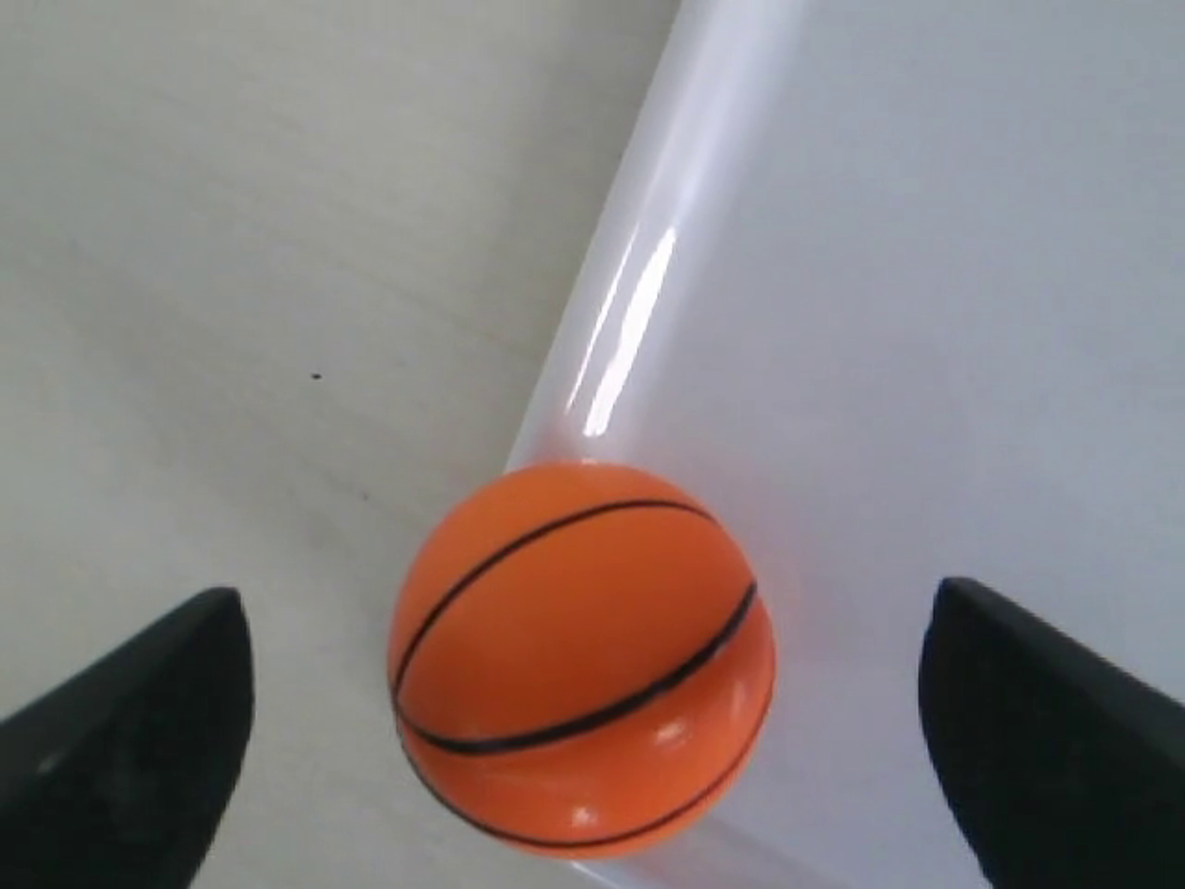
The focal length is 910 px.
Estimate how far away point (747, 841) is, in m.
0.168
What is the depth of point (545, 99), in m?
0.173
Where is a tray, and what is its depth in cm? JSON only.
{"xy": [963, 278], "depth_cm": 15.4}
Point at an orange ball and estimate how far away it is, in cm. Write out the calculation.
Pixel: (578, 652)
Edges: (494, 833), (669, 484)
Apparent size = √((669 - 494)² + (833 - 484)²) = 390 px
Real size ≈ 5.4 cm
Depth = focal length × real size / apparent size = 910 × 5.4 / 390 = 12.6 cm
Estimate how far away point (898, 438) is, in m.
0.157
